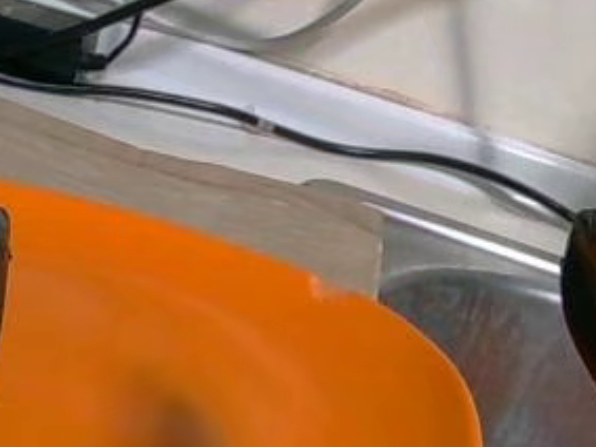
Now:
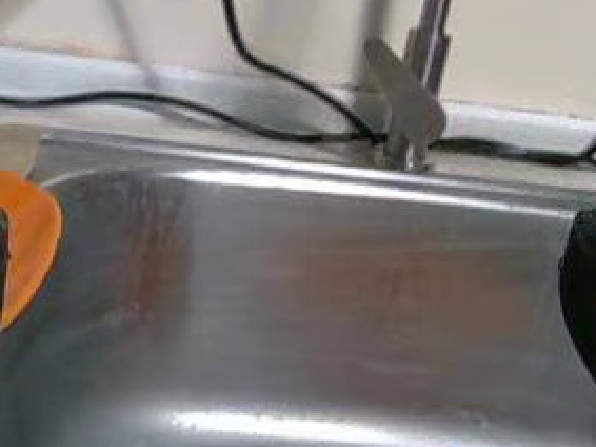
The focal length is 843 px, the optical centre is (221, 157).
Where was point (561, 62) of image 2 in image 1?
out of view
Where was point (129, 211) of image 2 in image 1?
[456, 322]
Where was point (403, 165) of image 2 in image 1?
out of view
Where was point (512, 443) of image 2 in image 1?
out of view
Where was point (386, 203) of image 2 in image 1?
out of view
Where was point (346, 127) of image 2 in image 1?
out of view
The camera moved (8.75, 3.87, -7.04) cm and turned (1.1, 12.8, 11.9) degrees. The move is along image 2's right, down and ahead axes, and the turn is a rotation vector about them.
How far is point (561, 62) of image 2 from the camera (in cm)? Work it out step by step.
Same point in image 1: out of view, so can't triangulate
Estimated depth ≈ 61.5 cm
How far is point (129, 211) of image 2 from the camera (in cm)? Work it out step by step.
Same point in image 1: (456, 322)
Lens distortion: small
With the camera's turn undone = (456, 322) rotated by (-1.1, -12.8, -11.9) degrees = (293, 301)
Shift in x = 293 - 129 = 164 px
Pixels from centre = 293 - 221 = 72 px
Depth = (focal length × move right - pixels from centre × move ahead) / shift = (843 × 8.75 - 72 × (-7.04)) / 164 = (7376.25 - (-506.88)) / 164 = 7883.13 / 164 = 48.1 cm
